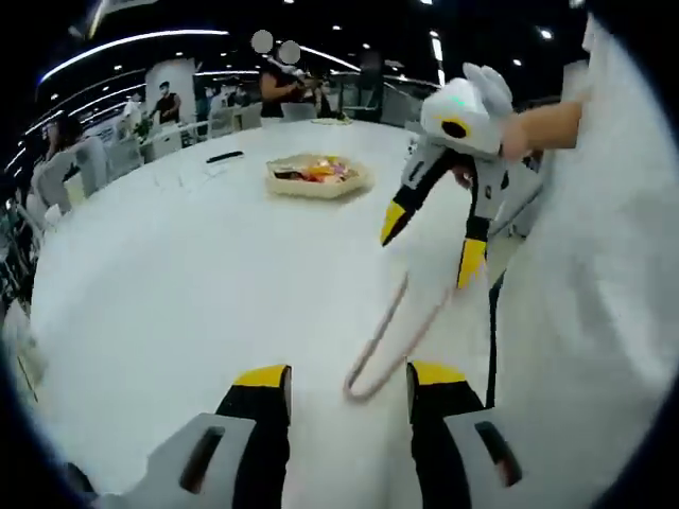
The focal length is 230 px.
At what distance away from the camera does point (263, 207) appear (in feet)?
1.09

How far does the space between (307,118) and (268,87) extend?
427 mm

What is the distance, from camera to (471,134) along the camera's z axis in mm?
142

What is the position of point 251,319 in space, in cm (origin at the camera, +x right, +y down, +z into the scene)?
(-8.1, 5.2, 18.0)

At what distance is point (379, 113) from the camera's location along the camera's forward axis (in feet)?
6.29

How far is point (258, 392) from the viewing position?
78 millimetres

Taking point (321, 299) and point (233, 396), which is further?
point (321, 299)

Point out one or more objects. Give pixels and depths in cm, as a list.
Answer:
- white table (191,276): 20.6 cm

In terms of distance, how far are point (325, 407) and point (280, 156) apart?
2.039ft

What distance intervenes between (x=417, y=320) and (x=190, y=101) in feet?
14.99

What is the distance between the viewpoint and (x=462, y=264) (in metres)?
0.19

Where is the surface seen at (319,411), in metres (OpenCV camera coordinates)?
(-0.017, 0.104, 0.128)

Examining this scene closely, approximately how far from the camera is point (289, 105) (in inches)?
54.01

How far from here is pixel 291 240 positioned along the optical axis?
27.2cm

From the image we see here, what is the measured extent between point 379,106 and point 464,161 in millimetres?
2201

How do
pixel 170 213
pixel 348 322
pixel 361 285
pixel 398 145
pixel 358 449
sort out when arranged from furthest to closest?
pixel 398 145 > pixel 170 213 > pixel 361 285 > pixel 348 322 > pixel 358 449

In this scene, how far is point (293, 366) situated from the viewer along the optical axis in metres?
0.15

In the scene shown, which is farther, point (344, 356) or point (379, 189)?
point (379, 189)
